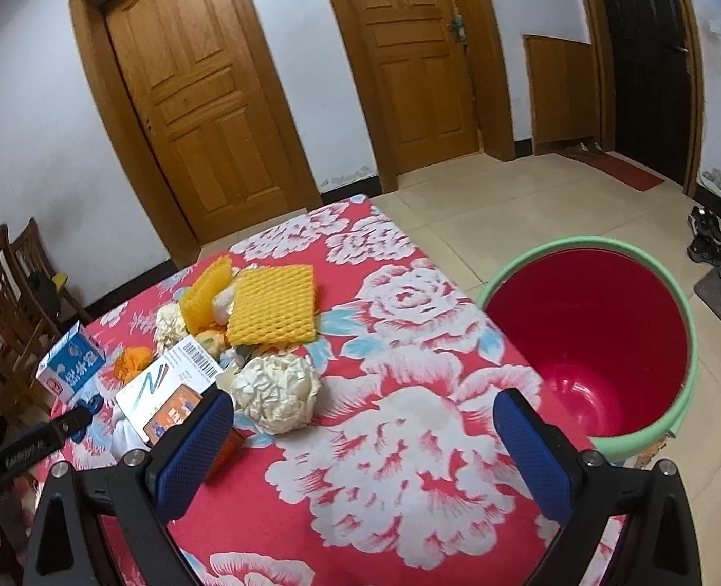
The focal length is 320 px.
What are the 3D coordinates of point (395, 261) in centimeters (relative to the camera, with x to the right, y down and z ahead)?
(3.6, -3.2, 31.8)

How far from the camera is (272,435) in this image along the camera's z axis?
7.84 inches

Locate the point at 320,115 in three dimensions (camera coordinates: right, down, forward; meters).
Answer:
(-0.207, -0.928, 1.459)

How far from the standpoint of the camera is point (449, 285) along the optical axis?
0.27 meters

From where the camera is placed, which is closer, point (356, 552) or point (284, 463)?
point (356, 552)

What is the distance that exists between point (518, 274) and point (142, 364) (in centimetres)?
42.8

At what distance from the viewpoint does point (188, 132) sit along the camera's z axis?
4.965 ft

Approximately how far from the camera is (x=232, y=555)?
0.436 ft

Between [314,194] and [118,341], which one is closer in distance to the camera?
[118,341]

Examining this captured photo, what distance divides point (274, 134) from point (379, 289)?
163.4 cm

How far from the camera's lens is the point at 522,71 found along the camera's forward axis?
4.789 ft

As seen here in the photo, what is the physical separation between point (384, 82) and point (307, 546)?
6.726 feet

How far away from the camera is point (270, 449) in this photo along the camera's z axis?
19.1 cm

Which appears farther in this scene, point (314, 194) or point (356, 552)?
point (314, 194)

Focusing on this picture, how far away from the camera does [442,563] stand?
0.11 m

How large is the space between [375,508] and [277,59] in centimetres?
172.6

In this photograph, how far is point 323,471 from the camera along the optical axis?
0.564 feet

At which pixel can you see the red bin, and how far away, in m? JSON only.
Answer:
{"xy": [592, 335], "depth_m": 0.344}
